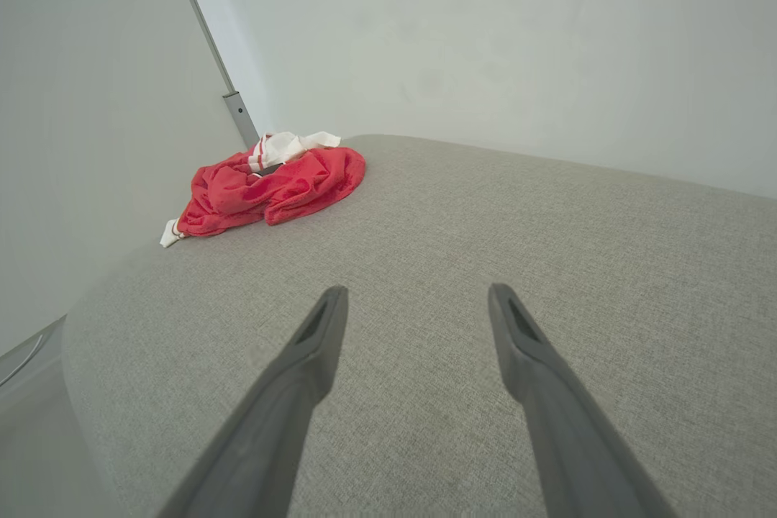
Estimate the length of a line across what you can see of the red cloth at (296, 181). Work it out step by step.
Real size ≈ 19.4 cm
Opposite edges: (191, 199), (364, 170)
Size in pixels = √((364 − 191)² + (199 − 170)²) = 175 px
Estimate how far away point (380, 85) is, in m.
0.709
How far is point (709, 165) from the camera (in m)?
0.431
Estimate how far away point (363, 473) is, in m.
0.171
